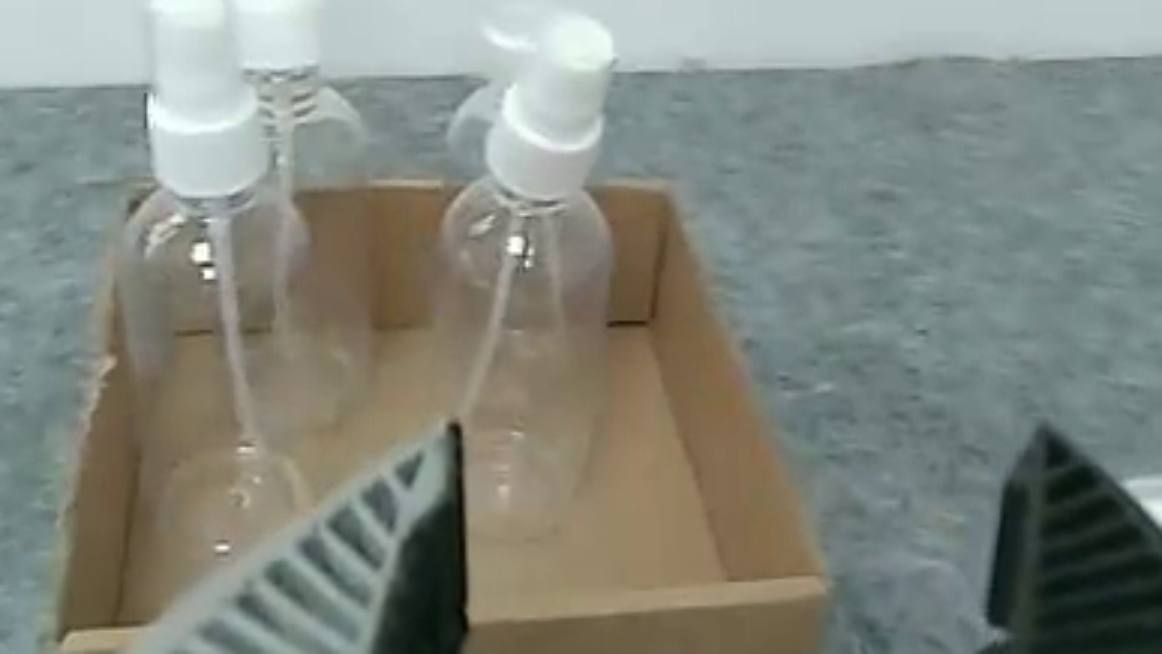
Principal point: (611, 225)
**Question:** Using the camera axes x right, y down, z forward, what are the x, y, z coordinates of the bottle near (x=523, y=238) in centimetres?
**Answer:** [-1.9, 0.2, 30.8]

